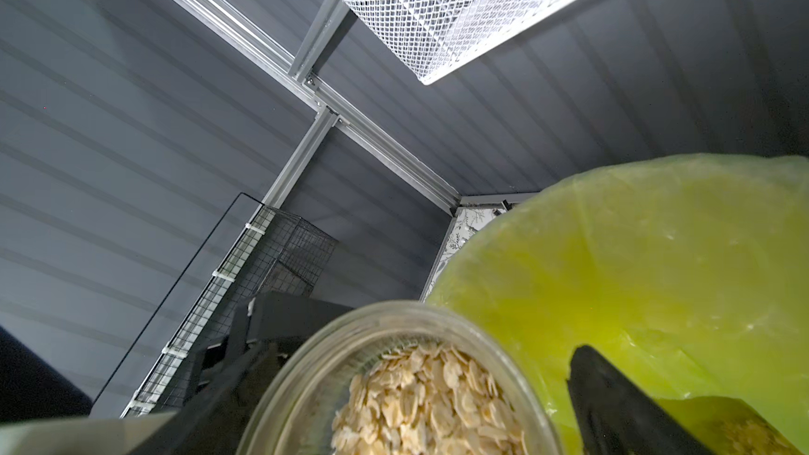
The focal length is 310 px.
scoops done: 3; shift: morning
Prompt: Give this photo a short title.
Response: Scooping flakes by a yellow bag

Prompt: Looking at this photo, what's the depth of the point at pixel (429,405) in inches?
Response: around 3.8 inches

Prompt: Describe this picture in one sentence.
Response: A clear round container of pale flakes is held between dark gripper fingers beside a large yellow plastic bag, with grey ribbed walls, metal framing and a wire basket behind.

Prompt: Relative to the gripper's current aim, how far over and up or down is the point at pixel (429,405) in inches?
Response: 0.0 inches right, 0.5 inches down

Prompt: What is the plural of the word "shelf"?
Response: Shelves

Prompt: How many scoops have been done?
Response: 3 scoops

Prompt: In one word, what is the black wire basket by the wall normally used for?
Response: Storage

